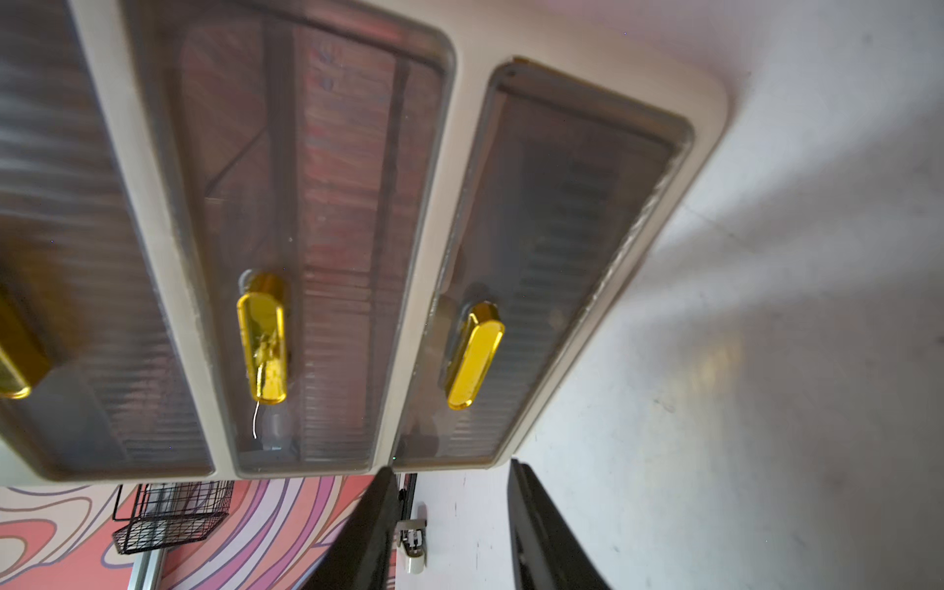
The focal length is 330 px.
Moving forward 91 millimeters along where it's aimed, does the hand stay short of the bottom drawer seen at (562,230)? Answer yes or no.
No.
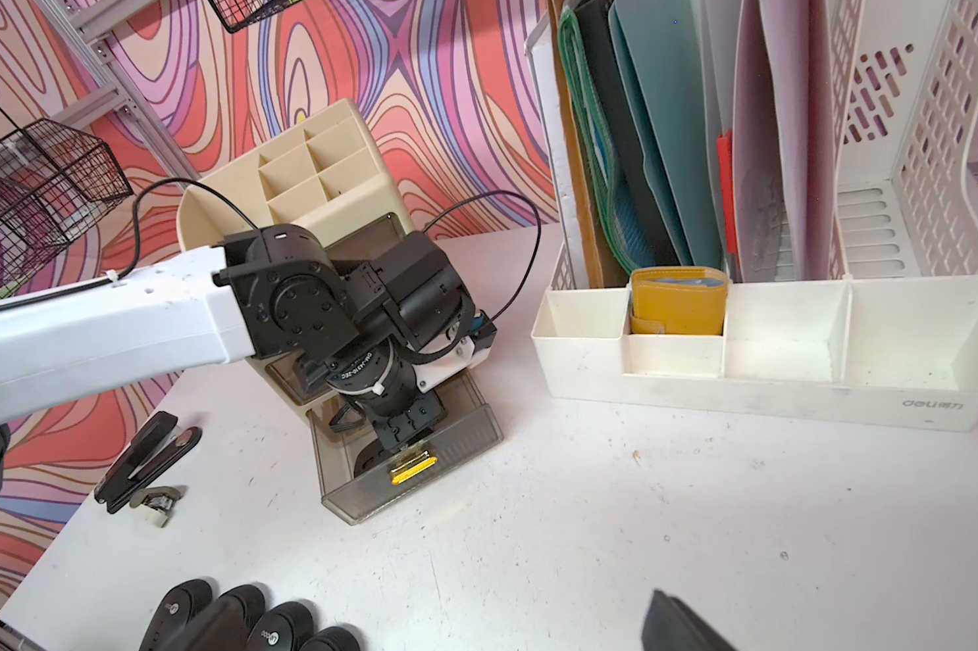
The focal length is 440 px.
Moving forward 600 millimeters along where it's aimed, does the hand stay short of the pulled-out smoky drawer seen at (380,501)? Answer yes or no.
No.
